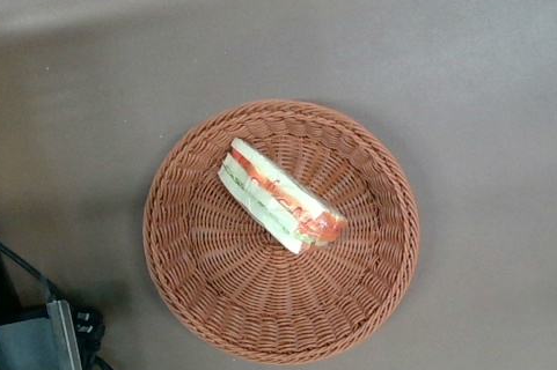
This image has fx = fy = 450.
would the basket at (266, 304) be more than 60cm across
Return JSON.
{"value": false}

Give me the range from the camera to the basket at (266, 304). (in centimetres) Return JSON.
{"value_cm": 53.7}

